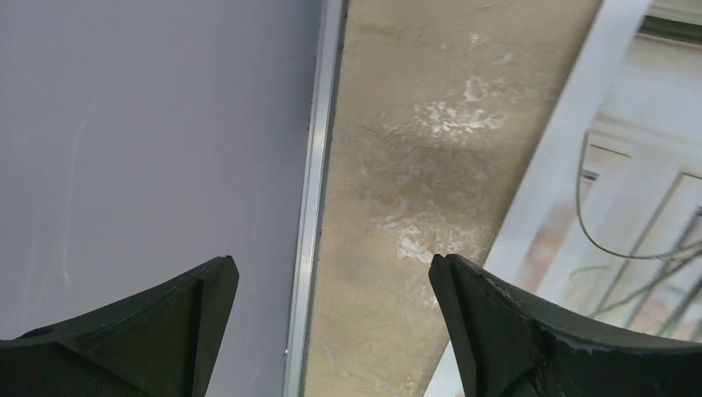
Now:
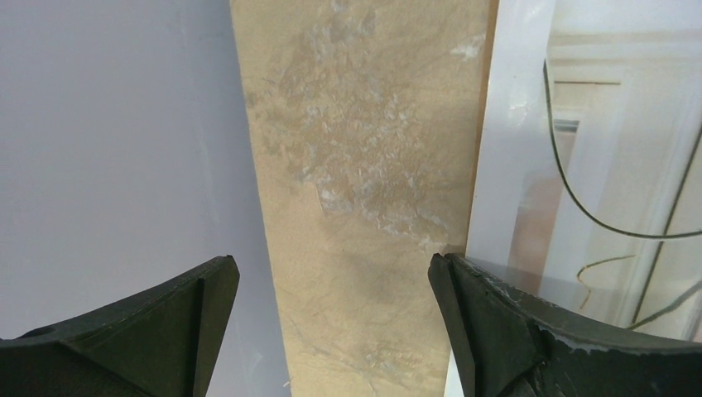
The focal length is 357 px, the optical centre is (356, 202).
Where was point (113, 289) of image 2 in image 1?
hidden
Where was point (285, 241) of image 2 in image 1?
[342, 273]
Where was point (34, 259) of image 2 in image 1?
[110, 278]
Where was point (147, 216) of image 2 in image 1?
[206, 233]
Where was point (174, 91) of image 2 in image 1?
[252, 110]
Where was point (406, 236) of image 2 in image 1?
hidden
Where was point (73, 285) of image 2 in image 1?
hidden
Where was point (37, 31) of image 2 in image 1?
[170, 39]
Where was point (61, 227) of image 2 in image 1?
[139, 244]
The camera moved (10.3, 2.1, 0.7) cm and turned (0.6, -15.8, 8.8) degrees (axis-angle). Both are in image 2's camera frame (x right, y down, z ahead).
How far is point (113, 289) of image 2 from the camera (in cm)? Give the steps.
Match in image 1: hidden, so can't triangulate
Estimated depth ≈ 20.5 cm
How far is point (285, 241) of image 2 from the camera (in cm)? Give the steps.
Match in image 1: (342, 273)
Lens distortion: small
Corrected for the turn = (342, 273) rotated by (-0.6, 15.8, -8.8) degrees = (454, 273)
Shift in x = 454 - 285 = 169 px
Pixels from centre = 454 - 356 = 98 px
Depth = (focal length · move right - pixels from centre · move ahead) / shift = (357 · 10.3 - 98 · 0.7) / 169 = (3677.1 - 68.6) / 169 = 3608.5 / 169 = 21.4 cm
